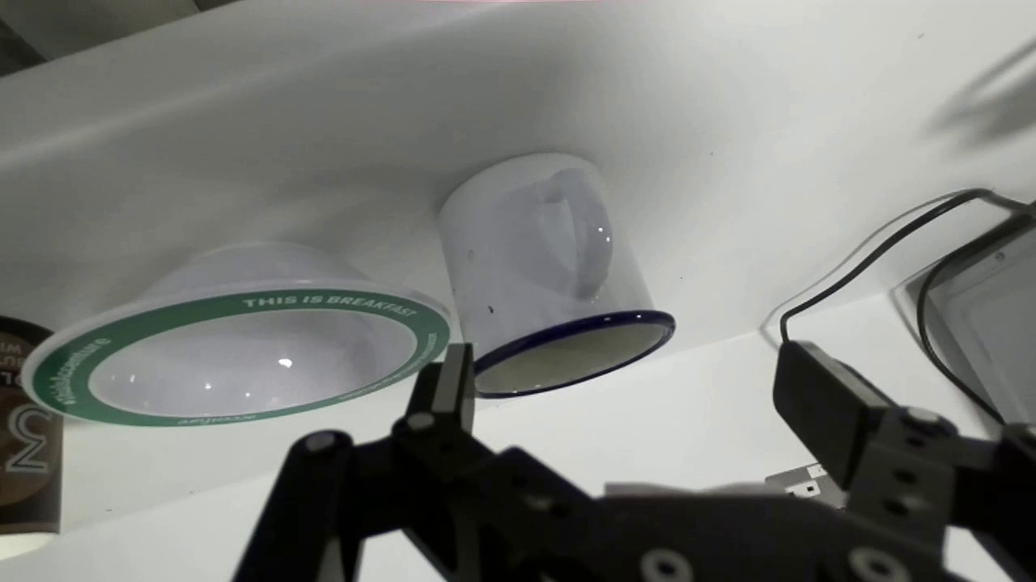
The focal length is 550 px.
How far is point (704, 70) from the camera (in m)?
0.207
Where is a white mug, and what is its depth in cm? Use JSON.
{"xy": [562, 322], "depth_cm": 19.5}
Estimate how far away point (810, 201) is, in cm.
35.2
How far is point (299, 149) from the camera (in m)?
0.190
